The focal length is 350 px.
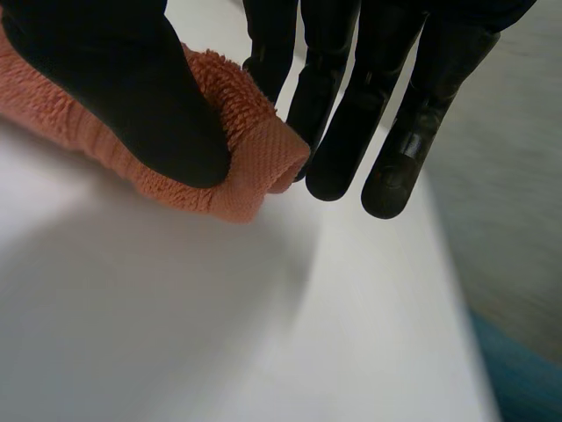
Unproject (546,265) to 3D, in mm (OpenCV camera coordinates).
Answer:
(509, 109, 648)

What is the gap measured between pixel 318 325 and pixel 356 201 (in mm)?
144

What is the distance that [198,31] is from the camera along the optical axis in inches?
14.66

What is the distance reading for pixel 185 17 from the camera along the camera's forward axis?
376 mm

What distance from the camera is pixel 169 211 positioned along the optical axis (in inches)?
6.29

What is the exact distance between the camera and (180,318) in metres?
0.132

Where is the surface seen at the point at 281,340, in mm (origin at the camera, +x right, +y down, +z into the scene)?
(2, 60, 156)

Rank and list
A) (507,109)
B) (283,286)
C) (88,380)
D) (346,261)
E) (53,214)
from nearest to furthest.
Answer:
(88,380)
(53,214)
(283,286)
(346,261)
(507,109)

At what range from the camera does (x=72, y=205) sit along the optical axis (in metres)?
0.133

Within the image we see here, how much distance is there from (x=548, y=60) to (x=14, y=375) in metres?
0.673

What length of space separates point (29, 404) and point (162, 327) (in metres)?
0.043

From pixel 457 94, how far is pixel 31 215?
60.7 centimetres

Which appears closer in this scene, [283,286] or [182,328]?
[182,328]

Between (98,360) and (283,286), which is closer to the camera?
(98,360)

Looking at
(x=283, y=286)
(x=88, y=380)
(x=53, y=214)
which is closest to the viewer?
(x=88, y=380)

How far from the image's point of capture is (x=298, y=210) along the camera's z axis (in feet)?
0.752

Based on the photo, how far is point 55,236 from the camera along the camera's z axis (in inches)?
4.80

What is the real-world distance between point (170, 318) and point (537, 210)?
27.14 inches

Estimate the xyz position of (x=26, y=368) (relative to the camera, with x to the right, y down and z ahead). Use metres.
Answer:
(-0.070, 0.045, 0.095)

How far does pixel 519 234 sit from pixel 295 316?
2.083ft

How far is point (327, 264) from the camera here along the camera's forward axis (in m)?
0.213

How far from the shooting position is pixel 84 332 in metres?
0.109
